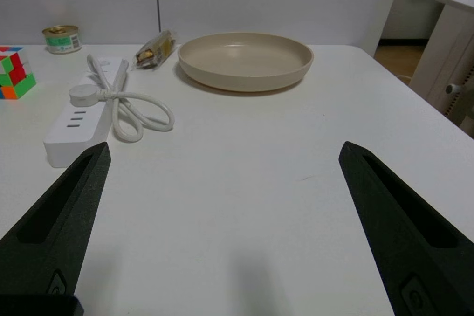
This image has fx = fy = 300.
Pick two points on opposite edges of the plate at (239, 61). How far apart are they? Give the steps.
Actual span ≈ 20.0 cm
Edges: (179, 62), (311, 62)
Span in pixels = 311 − 179 = 132 px
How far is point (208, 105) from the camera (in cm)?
41.0
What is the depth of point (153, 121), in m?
0.363
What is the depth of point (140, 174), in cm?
29.8
